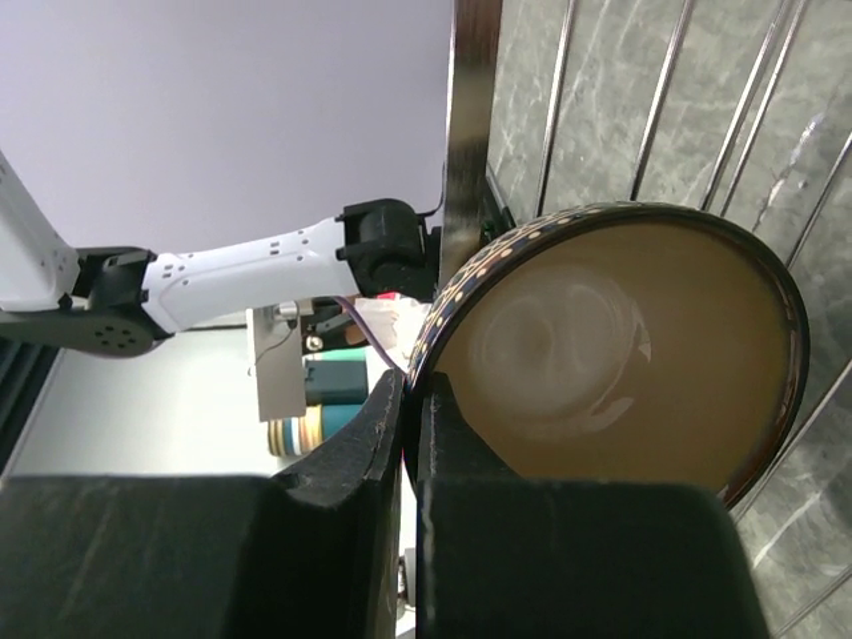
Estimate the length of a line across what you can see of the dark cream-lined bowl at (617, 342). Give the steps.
Actual size: about 10.7 cm
Opposite edges: (427, 316), (806, 370)
Size in the image = sqrt((806 - 427)^2 + (370 - 316)^2) = 383 px
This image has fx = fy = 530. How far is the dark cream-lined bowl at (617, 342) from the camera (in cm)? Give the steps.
Depth = focal length * actual size / size in the image = 530 * 10.7 / 383 = 14.8 cm
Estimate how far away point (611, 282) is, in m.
0.147
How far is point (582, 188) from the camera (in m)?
0.335
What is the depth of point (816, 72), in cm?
16.1
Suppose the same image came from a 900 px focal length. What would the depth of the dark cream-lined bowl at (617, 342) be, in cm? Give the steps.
Depth = focal length * actual size / size in the image = 900 * 10.7 / 383 = 25.1 cm
